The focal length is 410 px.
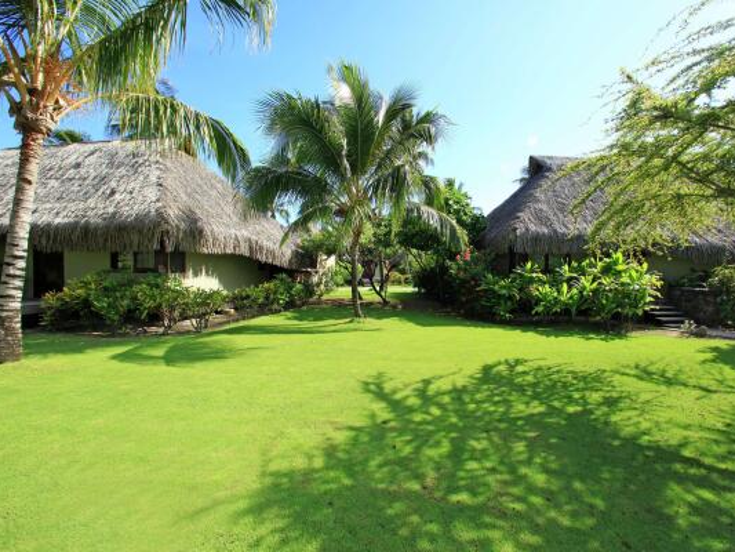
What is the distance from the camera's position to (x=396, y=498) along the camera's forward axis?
8.16ft

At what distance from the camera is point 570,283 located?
33.6 ft

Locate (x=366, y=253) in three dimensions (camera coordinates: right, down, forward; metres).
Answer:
(-0.02, -1.02, 18.48)

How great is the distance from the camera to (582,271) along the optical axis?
10.3 m

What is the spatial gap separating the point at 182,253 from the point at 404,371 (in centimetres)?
778

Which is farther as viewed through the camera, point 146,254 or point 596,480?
point 146,254

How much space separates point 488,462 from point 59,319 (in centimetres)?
964

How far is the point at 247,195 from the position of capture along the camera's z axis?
394 inches

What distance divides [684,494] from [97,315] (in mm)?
10118

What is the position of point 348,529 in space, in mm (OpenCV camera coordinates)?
(-98, 1352, 2211)

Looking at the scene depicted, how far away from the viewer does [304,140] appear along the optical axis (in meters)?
9.46

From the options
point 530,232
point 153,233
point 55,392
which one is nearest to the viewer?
point 55,392

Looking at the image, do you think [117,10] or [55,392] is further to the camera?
[117,10]

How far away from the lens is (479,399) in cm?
433

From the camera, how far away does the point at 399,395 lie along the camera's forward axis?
4.49m

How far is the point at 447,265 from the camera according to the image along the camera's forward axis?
498 inches

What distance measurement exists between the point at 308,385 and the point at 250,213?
6.67 m

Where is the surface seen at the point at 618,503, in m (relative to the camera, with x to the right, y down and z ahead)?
(1.52, 1.37, 2.40)

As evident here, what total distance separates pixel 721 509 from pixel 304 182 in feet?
29.9

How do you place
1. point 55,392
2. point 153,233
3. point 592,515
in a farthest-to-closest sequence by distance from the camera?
point 153,233, point 55,392, point 592,515

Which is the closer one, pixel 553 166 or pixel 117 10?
pixel 117 10

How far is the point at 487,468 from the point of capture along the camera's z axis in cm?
283

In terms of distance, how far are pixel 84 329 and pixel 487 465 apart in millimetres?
9309
